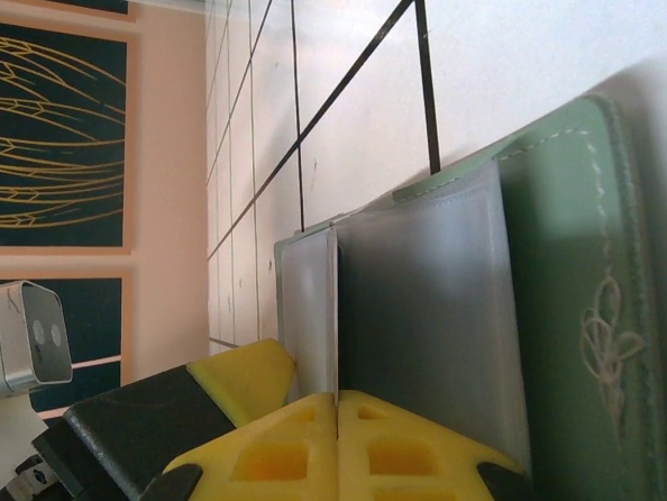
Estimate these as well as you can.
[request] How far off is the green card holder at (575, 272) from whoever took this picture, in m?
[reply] 0.062 m
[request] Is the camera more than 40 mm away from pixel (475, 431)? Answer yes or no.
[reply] yes
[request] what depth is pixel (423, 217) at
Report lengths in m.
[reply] 0.093 m
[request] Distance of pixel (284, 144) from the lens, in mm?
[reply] 223 mm
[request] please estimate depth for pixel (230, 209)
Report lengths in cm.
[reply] 38.9 cm
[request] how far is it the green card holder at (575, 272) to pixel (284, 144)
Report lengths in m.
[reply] 0.180 m
